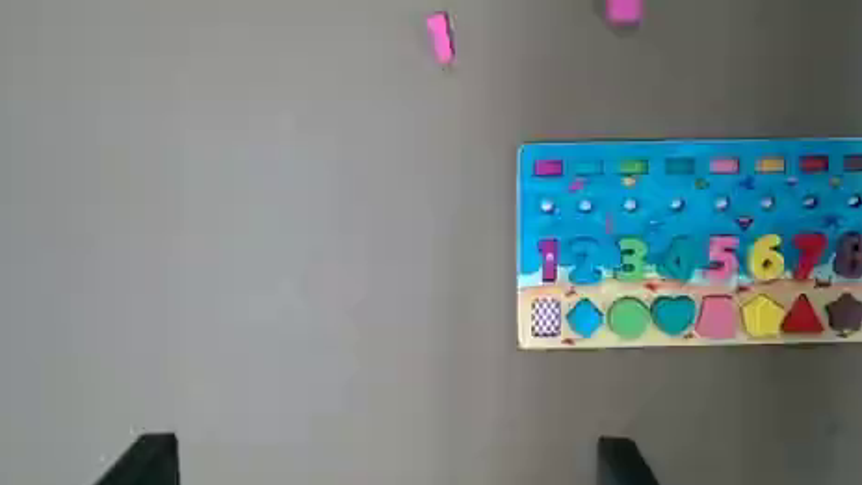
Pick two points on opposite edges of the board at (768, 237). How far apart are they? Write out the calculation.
Actual size ≈ 17.9 cm
Opposite edges: (767, 140), (770, 343)
Size in pixels = √((770 − 767)² + (343 − 140)²) = 203 px
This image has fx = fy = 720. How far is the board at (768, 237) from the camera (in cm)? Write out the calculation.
Distance = focal length × actual size / size in pixels = 720 × 17.9 / 203 = 63.5 cm
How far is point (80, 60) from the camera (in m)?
0.594
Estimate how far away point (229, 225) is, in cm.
62.0
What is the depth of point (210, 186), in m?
0.614
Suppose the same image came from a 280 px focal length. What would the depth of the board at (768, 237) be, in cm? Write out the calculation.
Distance = focal length × actual size / size in pixels = 280 × 17.9 / 203 = 24.7 cm
